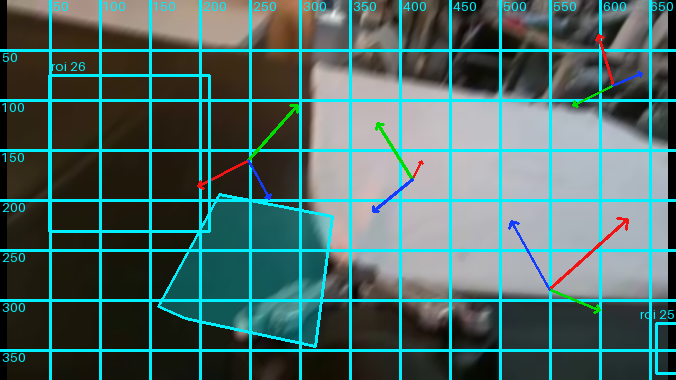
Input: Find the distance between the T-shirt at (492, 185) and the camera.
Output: 36.9 cm
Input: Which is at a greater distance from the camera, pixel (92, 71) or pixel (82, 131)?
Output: pixel (92, 71)
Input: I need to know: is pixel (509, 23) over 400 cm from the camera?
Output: no
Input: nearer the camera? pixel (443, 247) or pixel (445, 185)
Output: pixel (443, 247)
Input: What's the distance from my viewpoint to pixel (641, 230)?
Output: 34.2 cm
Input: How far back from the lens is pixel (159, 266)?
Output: 22.8 cm
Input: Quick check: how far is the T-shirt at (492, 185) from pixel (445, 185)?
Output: 5.9 cm
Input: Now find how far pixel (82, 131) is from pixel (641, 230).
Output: 57.0 cm
